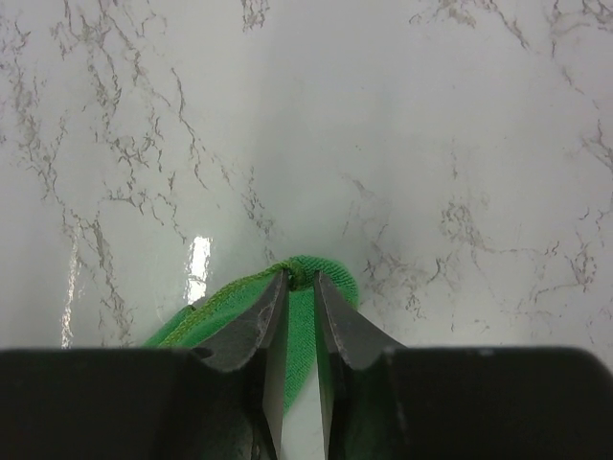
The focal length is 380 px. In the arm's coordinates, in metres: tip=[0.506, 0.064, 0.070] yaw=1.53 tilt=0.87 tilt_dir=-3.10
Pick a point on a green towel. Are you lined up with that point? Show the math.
Green towel: pixel (192, 325)
Where the gripper would land, going straight down: (309, 271)
Error right in the image ~ -0.062 m
Error up in the image ~ -0.030 m
Image right, in the arm's axes = (cos(yaw), sin(yaw)) = (cos(1.53), sin(1.53)) = (0.041, 0.999)
Image up, in the arm's axes = (-sin(yaw), cos(yaw)) = (-0.999, 0.041)
Move = error right * image right + error up * image up = -0.062 * (0.041, 0.999) + (-0.030) * (-0.999, 0.041) = (0.027, -0.063) m
Target = tip + move = (0.506, 0.064) + (0.027, -0.063) = (0.533, 0.001) m
Distance to move = sqrt(0.027**2 + (-0.063)**2) = 0.069 m
Lined up (within 0.02 m)? 0.069 >= 0.02, so no
